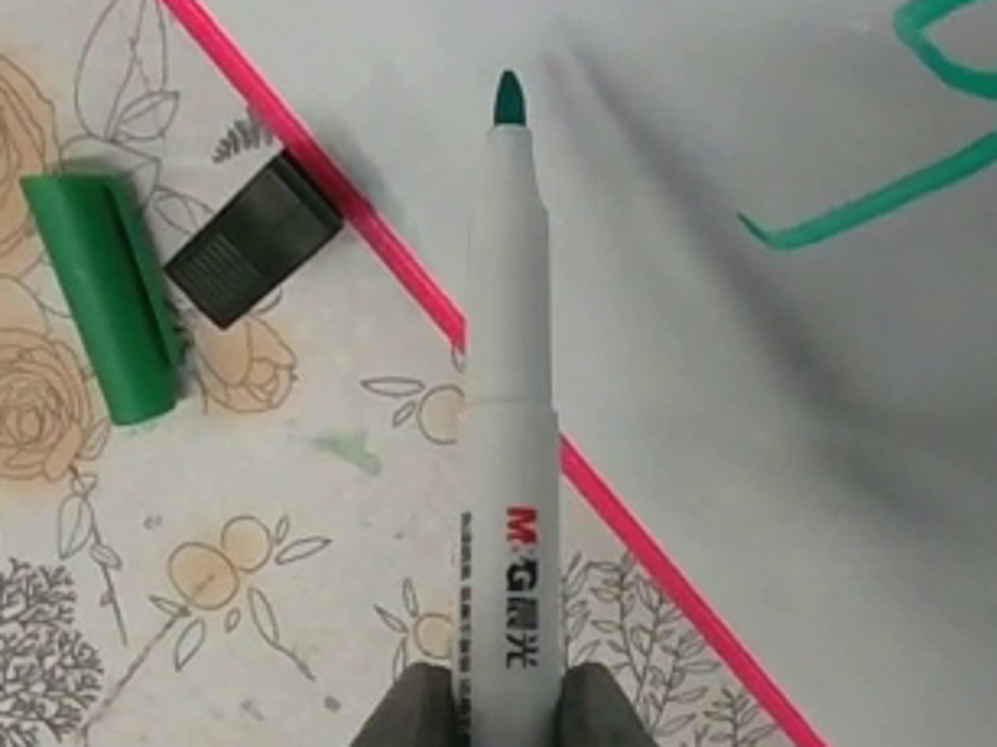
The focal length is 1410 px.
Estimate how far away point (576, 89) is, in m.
0.156
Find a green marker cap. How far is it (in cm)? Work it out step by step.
Pixel: (82, 202)
Endpoints: (69, 174), (163, 413)
Size in the image = sqrt((163 - 69)^2 + (413 - 174)^2) = 257 px
Actual size: about 4.0 cm
Depth = focal length * actual size / size in the image = 1410 * 4.0 / 257 = 21.9 cm
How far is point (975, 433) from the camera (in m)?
0.156
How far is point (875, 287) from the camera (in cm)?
14.7
